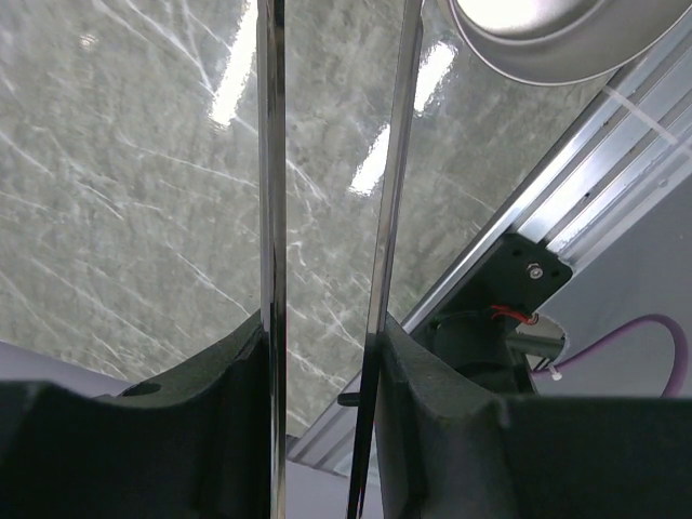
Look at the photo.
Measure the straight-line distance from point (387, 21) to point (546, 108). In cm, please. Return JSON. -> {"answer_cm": 11.6}
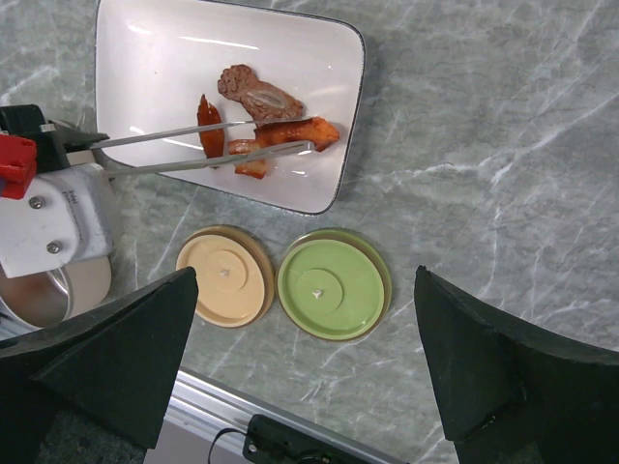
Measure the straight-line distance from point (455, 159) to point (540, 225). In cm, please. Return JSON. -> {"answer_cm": 8.8}
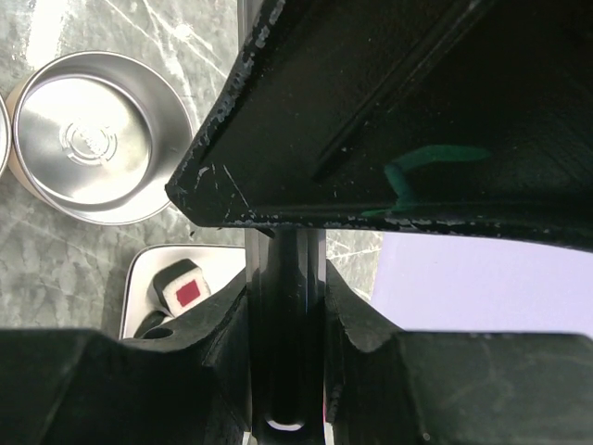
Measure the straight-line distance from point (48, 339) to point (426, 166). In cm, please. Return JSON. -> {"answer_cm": 5.8}
